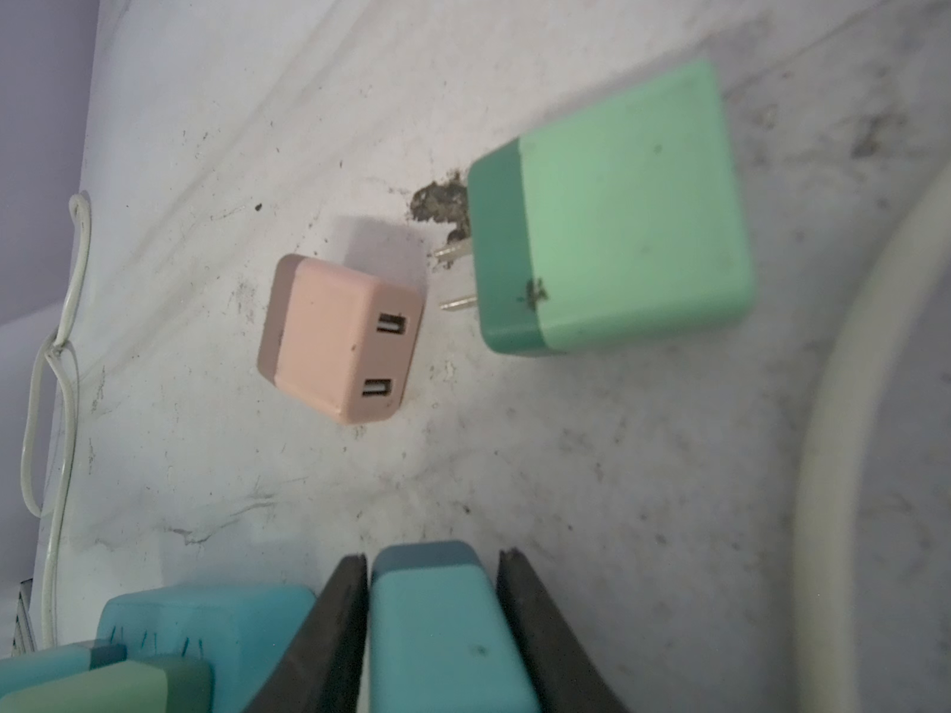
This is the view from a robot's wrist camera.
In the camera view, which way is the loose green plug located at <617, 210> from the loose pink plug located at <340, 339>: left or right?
Right

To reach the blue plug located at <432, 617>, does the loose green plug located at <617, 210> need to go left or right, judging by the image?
Left

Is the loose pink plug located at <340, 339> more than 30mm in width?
Yes

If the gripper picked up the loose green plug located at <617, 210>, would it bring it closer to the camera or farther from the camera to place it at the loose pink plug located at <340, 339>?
Farther

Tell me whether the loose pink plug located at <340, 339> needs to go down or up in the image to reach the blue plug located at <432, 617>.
Down

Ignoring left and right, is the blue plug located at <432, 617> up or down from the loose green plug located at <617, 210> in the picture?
Down

